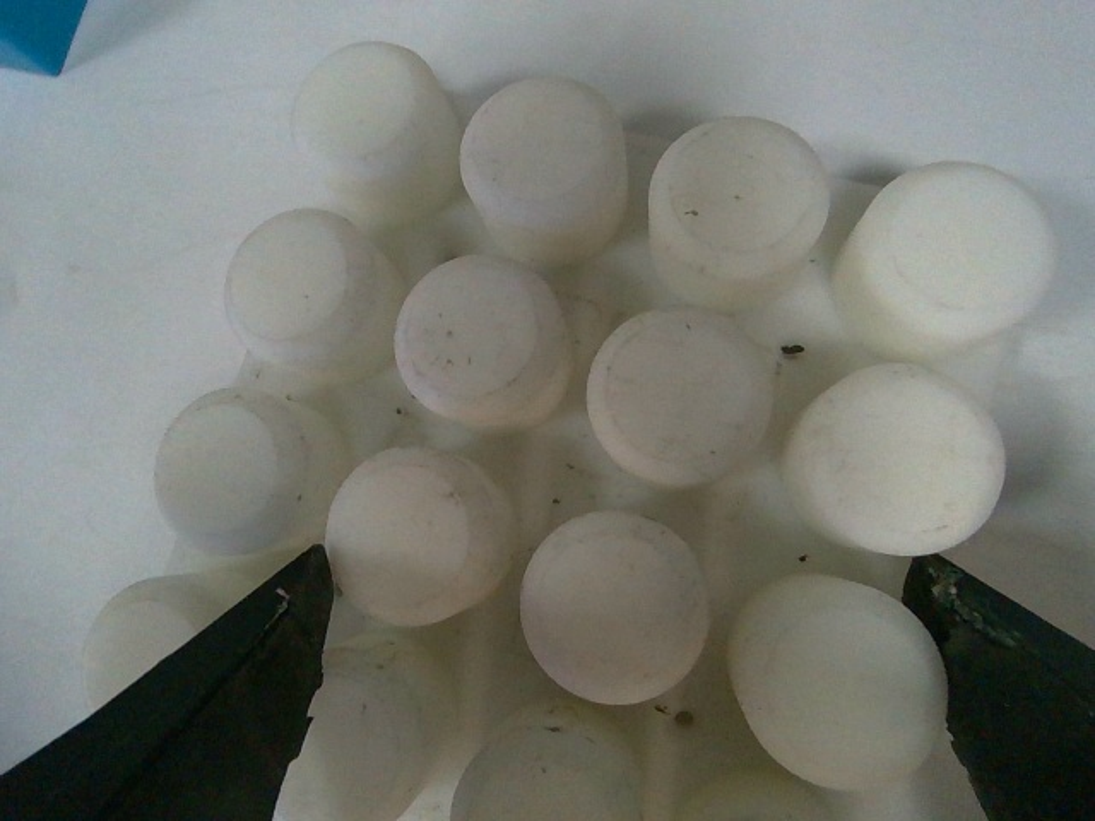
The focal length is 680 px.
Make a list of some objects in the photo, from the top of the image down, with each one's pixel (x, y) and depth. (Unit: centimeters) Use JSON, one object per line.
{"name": "white cylindrical peg", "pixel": [384, 134], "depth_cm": 10.3}
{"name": "white cylindrical peg", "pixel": [543, 161], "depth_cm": 9.8}
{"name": "white cylindrical peg", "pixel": [738, 207], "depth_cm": 9.3}
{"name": "white cylindrical peg", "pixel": [947, 257], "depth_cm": 9.0}
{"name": "white cylindrical peg", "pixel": [305, 289], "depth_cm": 10.1}
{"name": "white cylindrical peg", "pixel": [481, 341], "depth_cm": 9.6}
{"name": "white cylindrical peg", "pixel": [680, 397], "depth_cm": 9.1}
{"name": "white cylindrical peg", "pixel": [892, 459], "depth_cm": 8.6}
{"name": "white cylindrical peg", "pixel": [238, 469], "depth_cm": 10.1}
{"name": "white cylindrical peg", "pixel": [416, 536], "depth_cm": 9.4}
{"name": "white cylindrical peg", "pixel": [615, 606], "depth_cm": 8.9}
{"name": "white cylindrical peg", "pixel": [149, 620], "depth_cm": 9.9}
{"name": "white cylindrical peg", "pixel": [839, 681], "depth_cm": 8.4}
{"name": "white cylindrical peg", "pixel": [382, 712], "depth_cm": 9.3}
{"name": "white cylindrical peg", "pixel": [555, 761], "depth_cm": 9.0}

